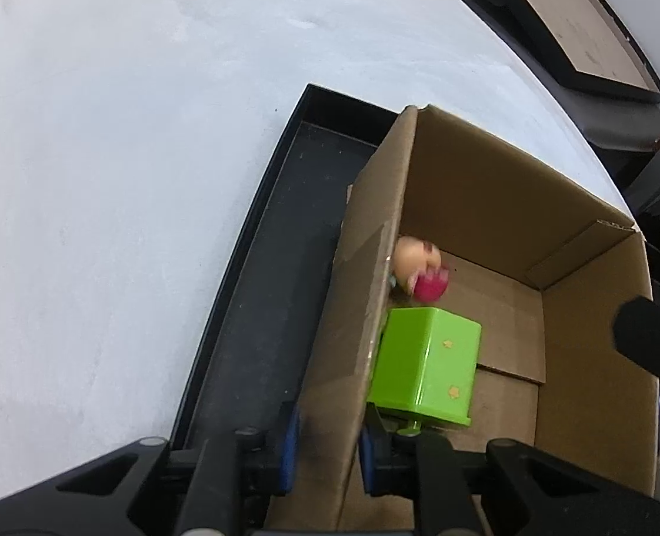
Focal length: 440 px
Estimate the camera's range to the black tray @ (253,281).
234 mm

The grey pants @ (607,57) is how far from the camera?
I don't see the grey pants anywhere in the frame.

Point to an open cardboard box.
(595,293)

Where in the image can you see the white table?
(71,152)

